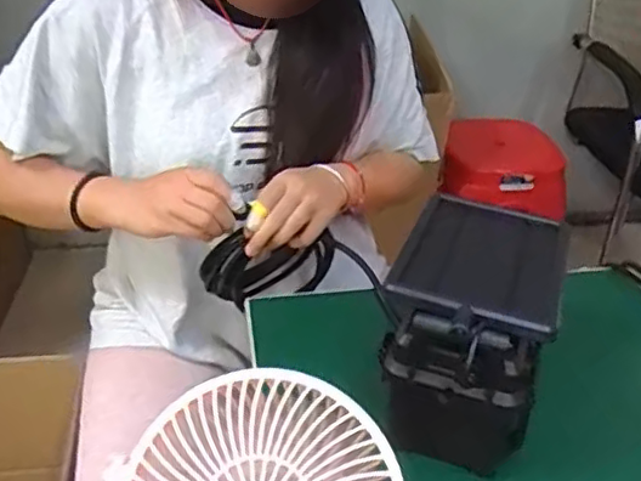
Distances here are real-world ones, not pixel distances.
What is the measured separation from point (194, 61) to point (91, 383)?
391 millimetres

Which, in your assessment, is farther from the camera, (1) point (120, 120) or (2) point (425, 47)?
(2) point (425, 47)

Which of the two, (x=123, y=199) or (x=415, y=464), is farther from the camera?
(x=123, y=199)

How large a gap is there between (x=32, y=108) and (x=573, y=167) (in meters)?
1.462

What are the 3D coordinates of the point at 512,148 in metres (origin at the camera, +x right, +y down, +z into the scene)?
(0.452, -0.216, 1.660)

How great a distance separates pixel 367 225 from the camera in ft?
3.006

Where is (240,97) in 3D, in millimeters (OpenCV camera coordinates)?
(-87, -156, 775)

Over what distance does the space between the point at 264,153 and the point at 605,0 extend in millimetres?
1307

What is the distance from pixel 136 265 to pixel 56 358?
218 mm

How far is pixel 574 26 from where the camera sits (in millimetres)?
1773

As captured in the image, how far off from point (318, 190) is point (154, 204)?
16.5 centimetres

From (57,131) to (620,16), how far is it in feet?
4.860

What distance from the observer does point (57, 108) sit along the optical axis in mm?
761

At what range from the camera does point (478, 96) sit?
1.904 m

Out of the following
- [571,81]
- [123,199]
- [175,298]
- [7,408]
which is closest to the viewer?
[123,199]

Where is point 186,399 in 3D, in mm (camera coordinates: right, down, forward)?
(-74, 87, 396)

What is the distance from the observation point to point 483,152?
1607mm

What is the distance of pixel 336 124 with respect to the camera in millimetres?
774

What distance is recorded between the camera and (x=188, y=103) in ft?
2.519

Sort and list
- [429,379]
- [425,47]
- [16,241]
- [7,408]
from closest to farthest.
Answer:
1. [429,379]
2. [7,408]
3. [425,47]
4. [16,241]

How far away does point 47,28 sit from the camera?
0.751 metres

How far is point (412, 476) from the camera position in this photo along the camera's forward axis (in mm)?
503

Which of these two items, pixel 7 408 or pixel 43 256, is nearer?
pixel 7 408
